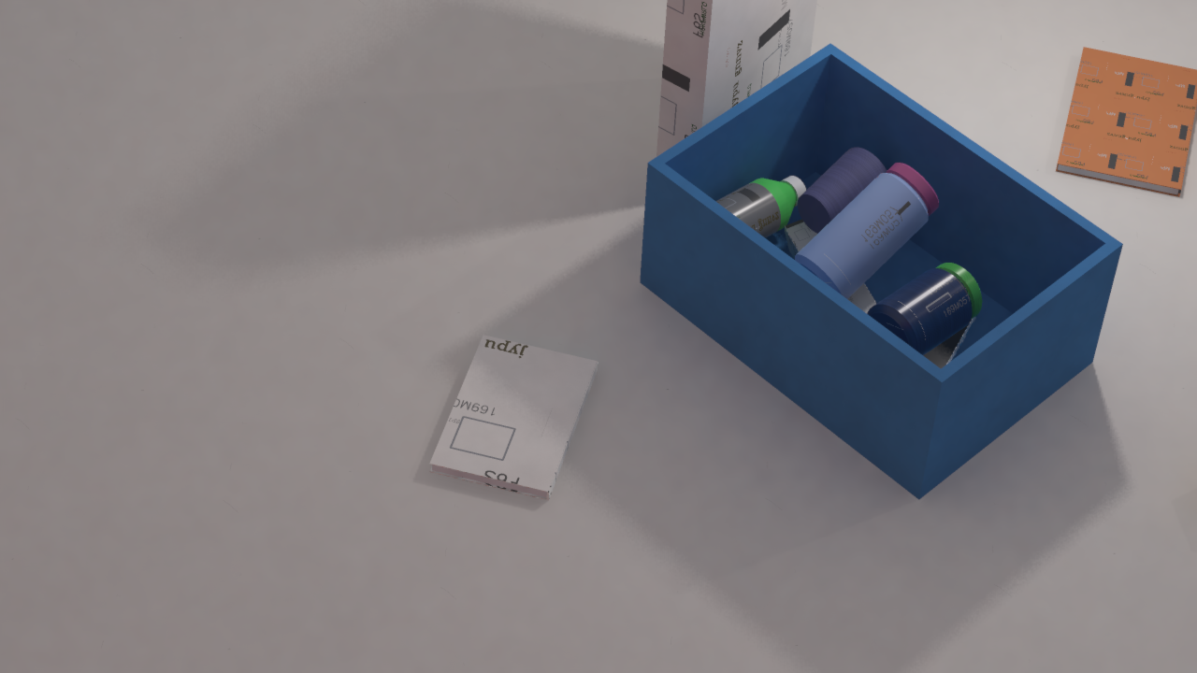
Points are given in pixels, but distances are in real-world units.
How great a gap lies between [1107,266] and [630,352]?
473 mm

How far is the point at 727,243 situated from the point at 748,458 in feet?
0.68

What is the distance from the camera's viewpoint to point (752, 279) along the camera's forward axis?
2579 millimetres

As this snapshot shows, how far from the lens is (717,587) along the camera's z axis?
8.149 ft

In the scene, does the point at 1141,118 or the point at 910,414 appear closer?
the point at 910,414

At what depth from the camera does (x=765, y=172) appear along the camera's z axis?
277.0 centimetres

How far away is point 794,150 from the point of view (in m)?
2.79

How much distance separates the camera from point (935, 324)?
2.53m

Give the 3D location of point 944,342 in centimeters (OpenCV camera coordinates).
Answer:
(34.5, 0.6, 268.2)

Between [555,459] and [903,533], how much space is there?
0.34 meters

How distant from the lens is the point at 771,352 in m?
2.62

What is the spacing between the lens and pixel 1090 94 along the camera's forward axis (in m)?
2.93

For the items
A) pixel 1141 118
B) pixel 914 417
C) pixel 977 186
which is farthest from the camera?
pixel 1141 118

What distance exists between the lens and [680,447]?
8.512ft

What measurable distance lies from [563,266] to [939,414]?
466 millimetres

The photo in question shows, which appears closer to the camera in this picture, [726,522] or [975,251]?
[726,522]

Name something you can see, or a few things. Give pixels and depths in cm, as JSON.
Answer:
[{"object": "cup", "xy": [838, 187], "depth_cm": 268.1}, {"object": "book", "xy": [514, 417], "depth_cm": 259.6}]

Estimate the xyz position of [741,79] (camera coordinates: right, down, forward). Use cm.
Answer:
(14.7, -26.4, 277.4)
